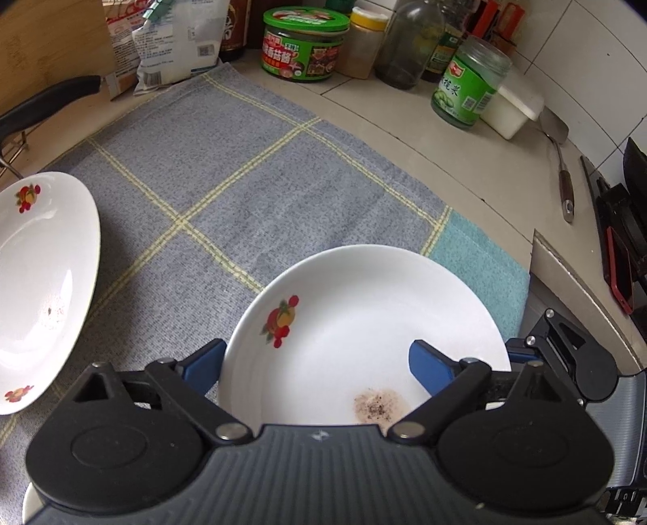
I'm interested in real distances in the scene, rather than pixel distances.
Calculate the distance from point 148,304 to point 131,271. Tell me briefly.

It comes to 2.8 centimetres.

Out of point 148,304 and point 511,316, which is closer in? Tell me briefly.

point 148,304

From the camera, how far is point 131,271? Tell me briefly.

17.2 centimetres, roughly.

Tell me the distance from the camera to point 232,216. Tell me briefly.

The depth is 20.4 centimetres.

